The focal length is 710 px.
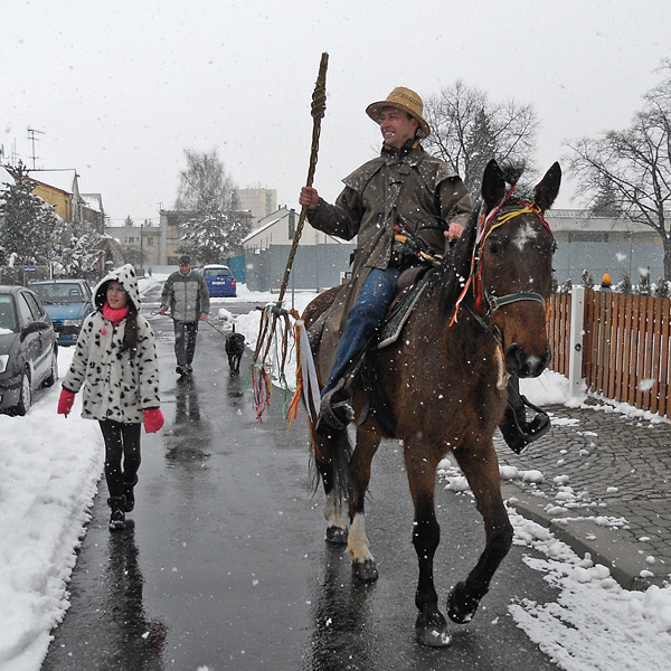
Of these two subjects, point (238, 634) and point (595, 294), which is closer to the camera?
point (238, 634)

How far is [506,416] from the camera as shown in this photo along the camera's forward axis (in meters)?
4.18

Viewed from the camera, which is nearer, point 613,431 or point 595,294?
point 613,431

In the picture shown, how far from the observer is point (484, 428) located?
148 inches

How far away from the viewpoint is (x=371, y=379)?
4.30 metres

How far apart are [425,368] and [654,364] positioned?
6.18 metres

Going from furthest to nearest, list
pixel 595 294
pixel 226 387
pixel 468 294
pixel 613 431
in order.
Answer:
pixel 226 387, pixel 595 294, pixel 613 431, pixel 468 294

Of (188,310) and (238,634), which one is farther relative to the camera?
(188,310)

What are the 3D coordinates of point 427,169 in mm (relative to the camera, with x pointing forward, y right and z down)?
(4449, 579, -1043)

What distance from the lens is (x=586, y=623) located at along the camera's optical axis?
384cm

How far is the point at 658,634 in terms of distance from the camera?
12.0 feet

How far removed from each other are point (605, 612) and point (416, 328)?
1912mm

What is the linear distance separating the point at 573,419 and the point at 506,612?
206 inches

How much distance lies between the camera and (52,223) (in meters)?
33.0

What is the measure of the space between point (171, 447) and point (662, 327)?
19.9 ft

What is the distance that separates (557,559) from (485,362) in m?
1.91

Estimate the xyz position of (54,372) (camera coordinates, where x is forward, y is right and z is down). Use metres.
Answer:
(12.41, -4.93, 0.66)

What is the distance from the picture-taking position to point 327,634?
3822 mm

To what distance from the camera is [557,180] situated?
3.41m

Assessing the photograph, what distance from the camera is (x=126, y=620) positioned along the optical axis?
398 cm

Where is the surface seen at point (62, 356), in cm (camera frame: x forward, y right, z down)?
(1582, -611, 46)

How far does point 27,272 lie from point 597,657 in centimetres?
2653

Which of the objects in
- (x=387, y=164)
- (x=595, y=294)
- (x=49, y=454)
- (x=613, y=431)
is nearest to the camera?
(x=387, y=164)
